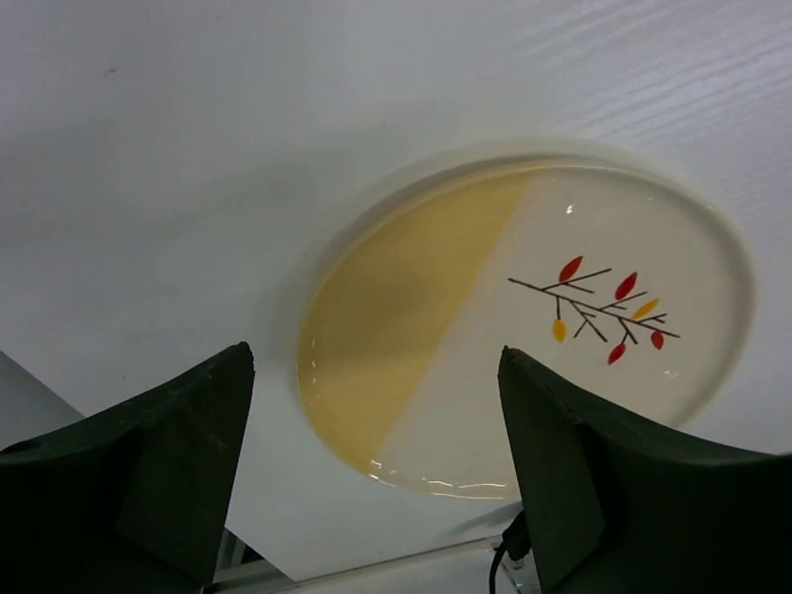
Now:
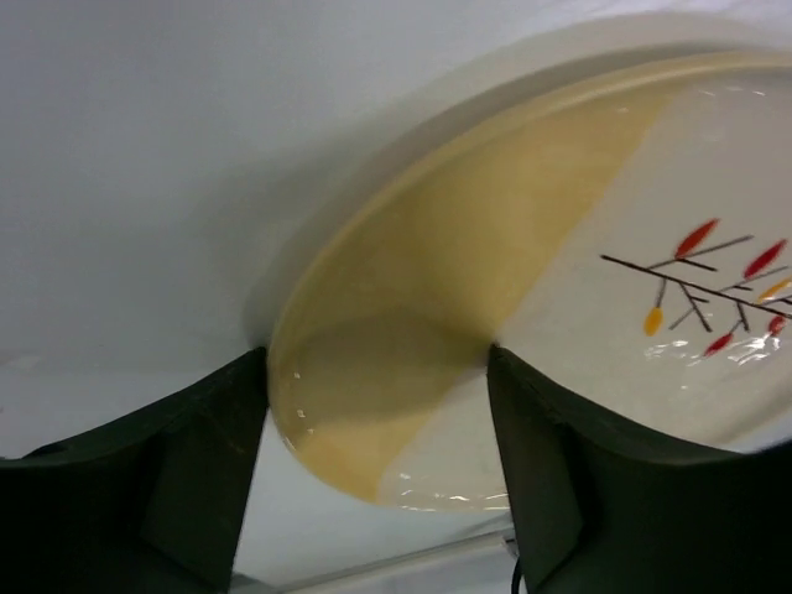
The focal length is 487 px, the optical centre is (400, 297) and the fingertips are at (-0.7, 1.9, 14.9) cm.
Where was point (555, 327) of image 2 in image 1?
[486, 332]
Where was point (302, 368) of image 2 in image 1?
[317, 358]
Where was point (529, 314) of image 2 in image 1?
[464, 321]
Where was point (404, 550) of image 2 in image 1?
[404, 550]
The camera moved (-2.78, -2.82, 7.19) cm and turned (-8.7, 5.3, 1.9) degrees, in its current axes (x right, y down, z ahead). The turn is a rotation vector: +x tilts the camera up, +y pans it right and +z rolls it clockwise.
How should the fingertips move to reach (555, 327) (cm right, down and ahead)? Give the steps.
Same point in image 1: (486, 332)
Lens distortion: small
Without the rotation = (486, 332) rotated by (8.7, -5.3, -1.9) degrees = (440, 256)
Disparity in x = 440 − 555 = -115 px
Pixels from centre = 440 − 400 = 40 px
Depth = (focal length × move right − pixels from centre × move ahead) ÷ disparity = (487 × (-2.78) − 40 × 7.19) ÷ (-115) = (-1353.86 − 287.6) ÷ (-115) = -1641.46 ÷ (-115) = 14.3 cm
Right of the camera = (x − centre x) × depth ÷ focal length = (555 − 400) × 14.3 ÷ 487 = 4.6 cm
Down from the camera = (y − centre y) × depth ÷ focal length = (327 − 297) × 14.3 ÷ 487 = 0.9 cm
From the fingertips = (right, down, depth) − fingertips = (4.6, 0.9, 14.3) − (-0.7, 1.9, 14.9) = (5.3, -1.0, -0.6) cm
Between the fingers? no
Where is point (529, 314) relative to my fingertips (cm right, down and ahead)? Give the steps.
Same point in image 1: (464, 321)
Lens distortion: small
Without the rotation = (464, 321) rotated by (8.7, -5.3, -1.9) degrees = (418, 246)
Disparity in x = 418 − 529 = -111 px
Pixels from centre = 418 − 400 = 18 px
Depth = (focal length × move right − pixels from centre × move ahead) ÷ disparity = (487 × (-2.78) − 18 × 7.19) ÷ (-111) = (-1353.86 − 129.42) ÷ (-111) = -1483.28 ÷ (-111) = 13.4 cm
Right of the camera = (x − centre x) × depth ÷ focal length = (529 − 400) × 13.4 ÷ 487 = 3.5 cm
Down from the camera = (y − centre y) × depth ÷ focal length = (314 − 297) × 13.4 ÷ 487 = 0.5 cm
From the fingertips = (right, down, depth) − fingertips = (3.5, 0.5, 13.4) − (-0.7, 1.9, 14.9) = (4.2, -1.4, -1.5) cm
Between the fingers? no
